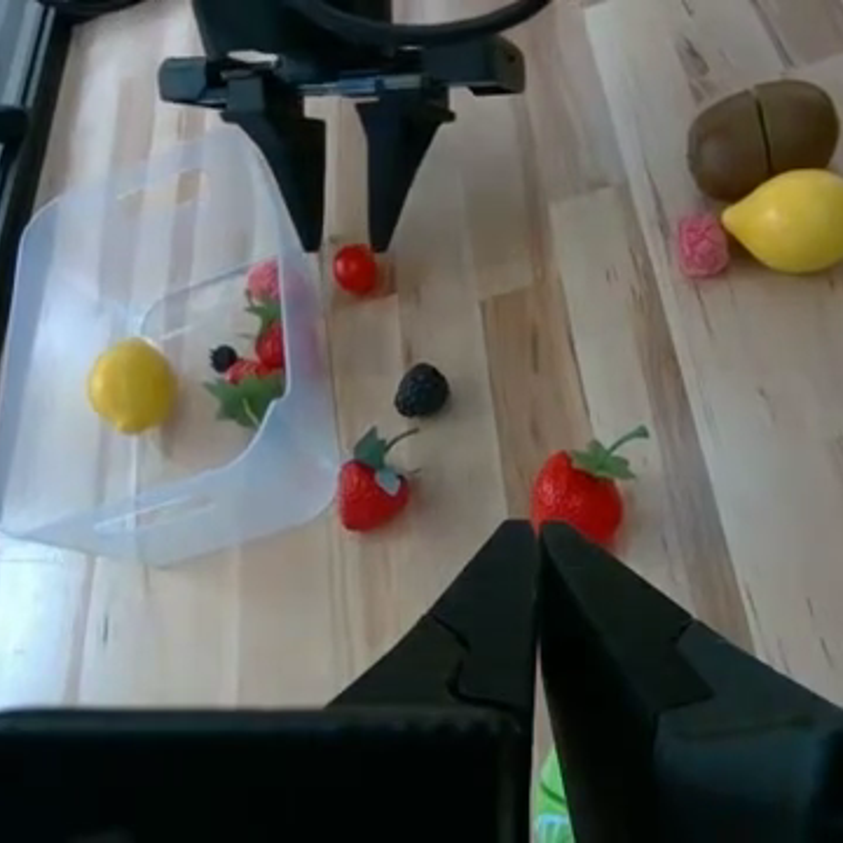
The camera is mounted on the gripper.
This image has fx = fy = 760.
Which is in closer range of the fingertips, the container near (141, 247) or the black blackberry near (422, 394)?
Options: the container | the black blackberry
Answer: the black blackberry
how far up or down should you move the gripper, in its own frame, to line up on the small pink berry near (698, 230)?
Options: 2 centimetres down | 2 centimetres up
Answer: 2 centimetres up
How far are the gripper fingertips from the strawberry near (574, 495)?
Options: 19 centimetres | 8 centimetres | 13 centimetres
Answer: 19 centimetres
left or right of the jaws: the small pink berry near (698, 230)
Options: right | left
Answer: right
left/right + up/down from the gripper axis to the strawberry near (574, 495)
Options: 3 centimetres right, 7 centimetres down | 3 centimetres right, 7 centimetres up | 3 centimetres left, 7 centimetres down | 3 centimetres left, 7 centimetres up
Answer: 3 centimetres right, 7 centimetres down
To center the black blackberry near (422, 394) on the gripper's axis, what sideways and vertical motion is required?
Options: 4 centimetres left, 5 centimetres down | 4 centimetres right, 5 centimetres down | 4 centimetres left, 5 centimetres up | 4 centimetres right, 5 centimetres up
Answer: 4 centimetres left, 5 centimetres down
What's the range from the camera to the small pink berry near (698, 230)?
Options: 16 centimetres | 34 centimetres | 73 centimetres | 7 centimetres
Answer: 34 centimetres
